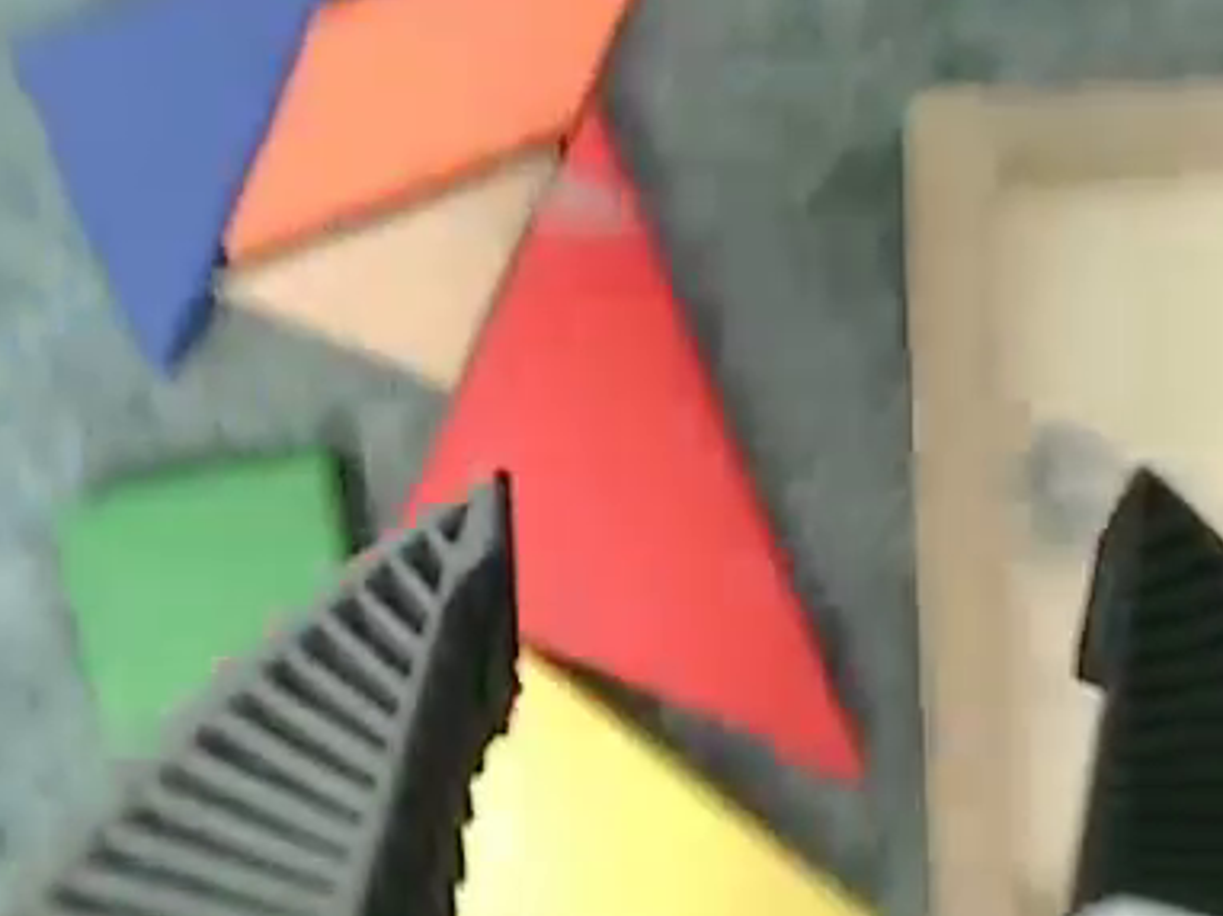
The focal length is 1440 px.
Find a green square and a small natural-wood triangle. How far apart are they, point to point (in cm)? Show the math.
Green square: at (196, 574), depth ~ 18.7 cm
Small natural-wood triangle: at (401, 270), depth ~ 18.8 cm
Offset across the image ~ 4.7 cm
Depth offset = 18.8 - 18.7 = 0.1 cm
Total distance = sqrt(offset across the image**2 + depth offset**2) = sqrt(4.7**2 + 0.1**2) = 4.7 cm
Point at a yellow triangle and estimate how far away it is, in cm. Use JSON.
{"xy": [606, 863], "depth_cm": 19.1}
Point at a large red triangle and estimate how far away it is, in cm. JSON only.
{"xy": [625, 466], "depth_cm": 19.2}
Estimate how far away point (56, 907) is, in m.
0.081
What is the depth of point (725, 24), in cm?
19.8
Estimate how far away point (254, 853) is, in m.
0.085
